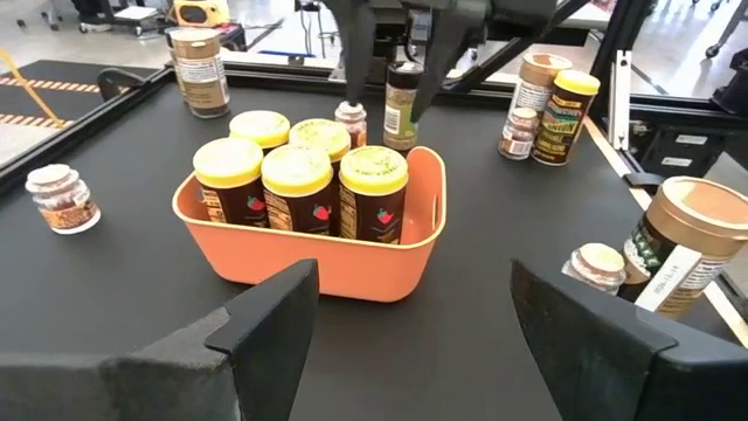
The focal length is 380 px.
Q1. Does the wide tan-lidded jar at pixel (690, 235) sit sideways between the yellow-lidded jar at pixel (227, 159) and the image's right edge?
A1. Yes

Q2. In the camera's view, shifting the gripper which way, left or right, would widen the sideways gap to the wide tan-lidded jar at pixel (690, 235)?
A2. Left

